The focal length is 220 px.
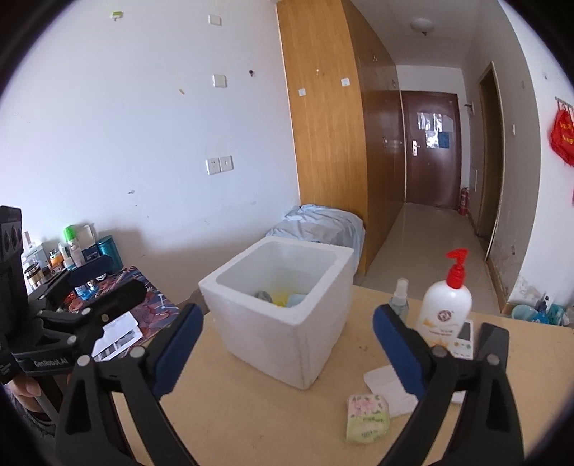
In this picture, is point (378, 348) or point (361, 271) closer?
point (378, 348)

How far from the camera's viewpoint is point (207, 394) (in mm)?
282

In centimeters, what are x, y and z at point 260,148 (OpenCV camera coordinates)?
(-18.1, -64.7, 138.4)

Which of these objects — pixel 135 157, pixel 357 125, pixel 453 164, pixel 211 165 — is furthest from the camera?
pixel 453 164

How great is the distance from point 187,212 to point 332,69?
1.39 meters

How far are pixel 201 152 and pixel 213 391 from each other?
1108 millimetres

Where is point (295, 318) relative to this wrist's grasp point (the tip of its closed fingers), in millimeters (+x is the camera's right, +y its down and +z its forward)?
(7, 41, 90)

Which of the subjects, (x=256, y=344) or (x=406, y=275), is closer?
(x=256, y=344)

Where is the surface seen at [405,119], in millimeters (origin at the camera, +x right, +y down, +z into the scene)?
(2015, -2121, 2900)

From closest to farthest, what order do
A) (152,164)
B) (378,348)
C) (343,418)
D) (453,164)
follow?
1. (343,418)
2. (378,348)
3. (152,164)
4. (453,164)

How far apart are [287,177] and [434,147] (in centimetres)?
293.7

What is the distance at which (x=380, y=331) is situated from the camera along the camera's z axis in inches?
3.77

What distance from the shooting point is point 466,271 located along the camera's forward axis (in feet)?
5.08

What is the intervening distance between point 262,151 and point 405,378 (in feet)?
4.97

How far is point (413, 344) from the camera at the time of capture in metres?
0.07

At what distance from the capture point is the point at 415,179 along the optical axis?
10.680 ft

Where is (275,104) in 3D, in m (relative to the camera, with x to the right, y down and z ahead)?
(-0.089, -1.037, 1.389)

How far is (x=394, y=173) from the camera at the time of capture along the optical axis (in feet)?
7.79

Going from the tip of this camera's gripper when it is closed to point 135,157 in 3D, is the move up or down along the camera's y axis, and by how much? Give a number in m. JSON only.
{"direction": "up", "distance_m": 0.430}

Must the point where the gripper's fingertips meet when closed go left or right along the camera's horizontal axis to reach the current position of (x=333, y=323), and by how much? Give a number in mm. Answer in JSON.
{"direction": "right", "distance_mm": 66}

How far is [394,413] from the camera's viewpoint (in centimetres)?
21.3

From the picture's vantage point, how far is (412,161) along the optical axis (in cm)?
317.6

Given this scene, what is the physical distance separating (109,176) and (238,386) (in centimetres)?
94.0

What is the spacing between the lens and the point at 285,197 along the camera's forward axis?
1697 mm

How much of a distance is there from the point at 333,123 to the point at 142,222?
138.2cm

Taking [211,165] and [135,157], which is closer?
[135,157]

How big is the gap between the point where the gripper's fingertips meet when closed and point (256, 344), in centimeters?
18.5
